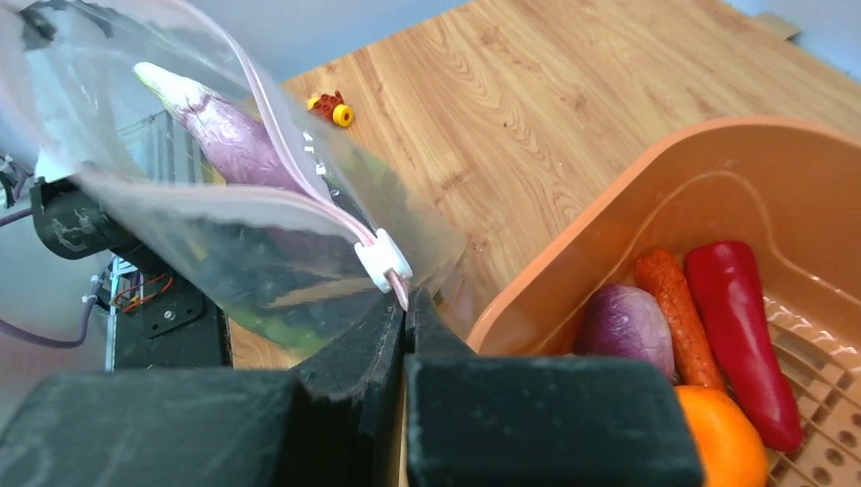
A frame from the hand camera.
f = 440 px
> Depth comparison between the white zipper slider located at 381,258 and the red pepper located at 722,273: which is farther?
The red pepper
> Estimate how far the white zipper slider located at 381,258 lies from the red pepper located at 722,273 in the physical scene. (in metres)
0.292 metres
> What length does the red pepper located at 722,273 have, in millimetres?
135 millimetres
